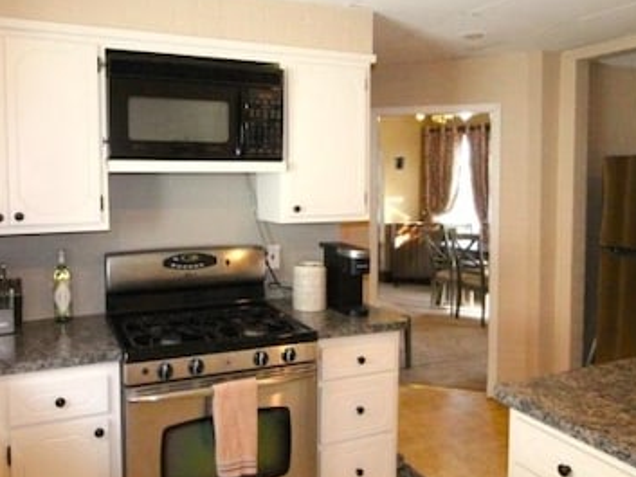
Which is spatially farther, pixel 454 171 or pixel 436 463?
pixel 454 171

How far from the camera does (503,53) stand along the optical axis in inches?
154

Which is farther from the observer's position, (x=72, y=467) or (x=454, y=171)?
(x=454, y=171)

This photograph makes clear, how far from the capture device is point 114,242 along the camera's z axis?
8.37ft

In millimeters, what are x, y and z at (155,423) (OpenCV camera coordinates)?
(-590, 672, 2030)

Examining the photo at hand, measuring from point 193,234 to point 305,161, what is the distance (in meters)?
0.64

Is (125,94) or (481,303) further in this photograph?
(481,303)

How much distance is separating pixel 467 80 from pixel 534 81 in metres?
0.42

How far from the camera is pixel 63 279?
2.37 m

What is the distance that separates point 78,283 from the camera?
2478 mm

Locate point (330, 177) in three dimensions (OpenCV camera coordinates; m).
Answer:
(0.05, -0.29, 2.77)

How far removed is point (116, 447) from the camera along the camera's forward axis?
6.72 ft

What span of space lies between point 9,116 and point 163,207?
795mm

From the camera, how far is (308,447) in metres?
2.36

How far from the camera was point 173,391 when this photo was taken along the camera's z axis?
2.04m

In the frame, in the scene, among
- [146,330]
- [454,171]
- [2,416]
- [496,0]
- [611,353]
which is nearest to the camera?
[2,416]

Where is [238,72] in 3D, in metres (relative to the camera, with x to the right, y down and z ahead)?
(-0.35, -0.72, 2.46)

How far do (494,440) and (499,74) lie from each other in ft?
7.69

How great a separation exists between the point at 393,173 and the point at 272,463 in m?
6.73

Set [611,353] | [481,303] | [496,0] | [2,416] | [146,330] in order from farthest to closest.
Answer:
[481,303] → [611,353] → [496,0] → [146,330] → [2,416]

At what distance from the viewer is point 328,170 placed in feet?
9.05

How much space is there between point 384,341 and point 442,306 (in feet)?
15.5

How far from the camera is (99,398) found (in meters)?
2.02
